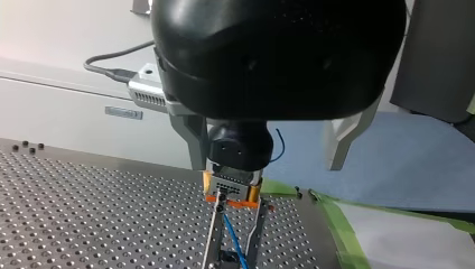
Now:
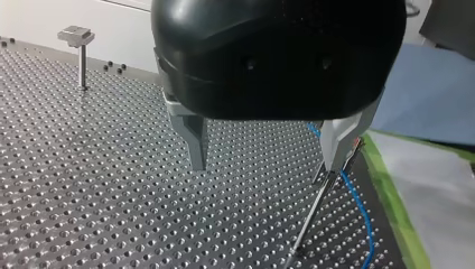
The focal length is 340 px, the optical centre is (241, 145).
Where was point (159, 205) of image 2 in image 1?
out of view
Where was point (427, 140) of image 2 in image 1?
[413, 212]
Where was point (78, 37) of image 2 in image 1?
out of view
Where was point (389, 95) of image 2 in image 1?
[362, 163]
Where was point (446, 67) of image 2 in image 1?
[423, 132]
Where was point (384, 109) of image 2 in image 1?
[358, 178]
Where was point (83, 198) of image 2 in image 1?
out of view
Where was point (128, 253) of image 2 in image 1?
out of view
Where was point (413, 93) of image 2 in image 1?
[390, 159]
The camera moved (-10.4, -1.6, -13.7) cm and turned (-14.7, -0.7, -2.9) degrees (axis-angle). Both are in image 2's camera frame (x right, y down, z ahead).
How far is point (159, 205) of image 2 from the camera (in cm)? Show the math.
In image 1: out of view, so can't triangulate
Depth ≈ 42.9 cm
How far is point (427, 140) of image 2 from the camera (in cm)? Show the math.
In image 1: (413, 212)
Lens distortion: small
With the camera's turn undone = (413, 212) rotated by (14.7, 0.7, 2.9) degrees = (413, 133)
Shift in x = 413 - 427 = -14 px
Pixels from centre = 413 - 241 = 172 px
Depth = (focal length · move right - pixels from centre · move ahead) / shift = (340 · (-10.4) - 172 · (-13.7)) / (-14) = (-3536 - (-2356.4)) / (-14) = -1179.6 / (-14) = 84.3 cm
